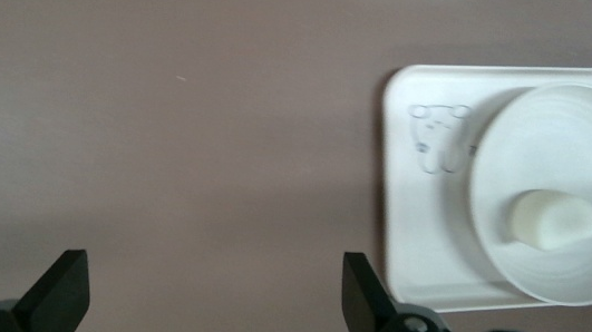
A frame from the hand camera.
Q: how far to strafe and how far to raise or lower to aim at the plate at (536, 145)
(in centimeters) Leave out the unit. Positive means right and down.
A: 29.1, -1.1
Q: Depth to the plate at (536, 145), please. (in centimeters) Leave out the unit.
A: 40.9
Q: Could you estimate how far the tray at (440, 108) is from the fingertips of the gripper, in centimeters? Leave out the unit.
A: 31.1
